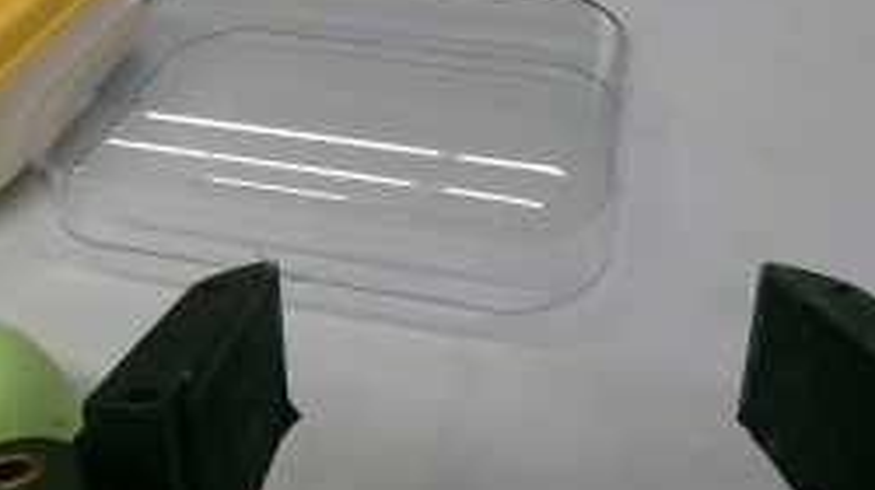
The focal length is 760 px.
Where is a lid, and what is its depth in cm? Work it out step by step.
Location: (351, 120)
Opposite edges: (106, 82), (617, 166)
Span in the image = √((617 − 106)² + (166 − 82)²) = 518 px
Real span ≈ 13.4 cm
Depth = focal length × real span ÷ span in the image = 760 × 13.4 ÷ 518 = 19.7 cm
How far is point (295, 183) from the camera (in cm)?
18.3
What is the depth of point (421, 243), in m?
0.169
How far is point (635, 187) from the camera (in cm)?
18.4
